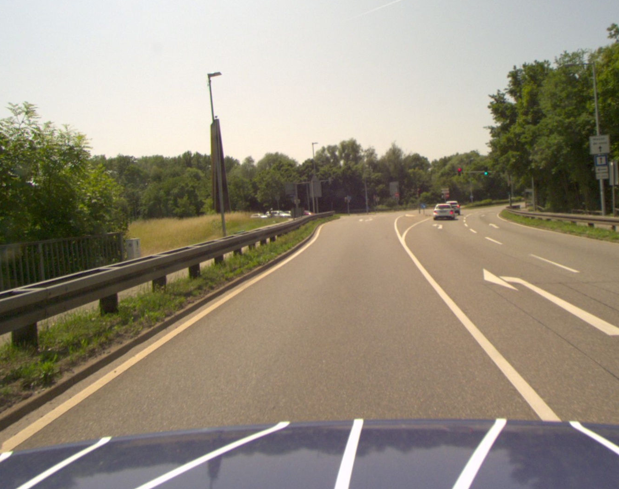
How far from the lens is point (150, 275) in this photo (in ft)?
20.7

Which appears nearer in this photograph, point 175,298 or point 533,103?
point 175,298

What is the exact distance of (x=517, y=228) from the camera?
77.8 feet

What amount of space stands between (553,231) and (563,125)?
813 centimetres

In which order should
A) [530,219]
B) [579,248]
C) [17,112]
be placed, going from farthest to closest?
[530,219], [579,248], [17,112]

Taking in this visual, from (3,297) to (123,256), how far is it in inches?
159

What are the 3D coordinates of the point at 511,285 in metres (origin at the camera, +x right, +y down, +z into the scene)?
(4.06, 0.82, 8.00)

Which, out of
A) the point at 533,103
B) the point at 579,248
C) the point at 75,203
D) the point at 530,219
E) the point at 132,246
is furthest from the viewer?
the point at 533,103

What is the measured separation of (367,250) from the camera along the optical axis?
15.4m

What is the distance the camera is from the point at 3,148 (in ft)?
26.6

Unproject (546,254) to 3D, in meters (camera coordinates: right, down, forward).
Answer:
(7.26, 0.31, 12.03)

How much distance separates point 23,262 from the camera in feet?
28.6

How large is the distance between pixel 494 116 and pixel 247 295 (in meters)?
37.2

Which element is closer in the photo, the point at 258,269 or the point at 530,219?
the point at 258,269

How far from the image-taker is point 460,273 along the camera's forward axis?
31.8ft

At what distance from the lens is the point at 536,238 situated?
17.0m

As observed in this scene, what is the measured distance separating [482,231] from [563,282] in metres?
15.5

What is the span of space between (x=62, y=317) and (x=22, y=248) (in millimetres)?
4892

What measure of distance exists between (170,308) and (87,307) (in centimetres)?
162

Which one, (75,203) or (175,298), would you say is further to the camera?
(75,203)

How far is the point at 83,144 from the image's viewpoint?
949cm

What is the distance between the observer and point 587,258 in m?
11.0

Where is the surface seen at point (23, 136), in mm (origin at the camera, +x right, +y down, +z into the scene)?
(-5333, -2095, 8612)
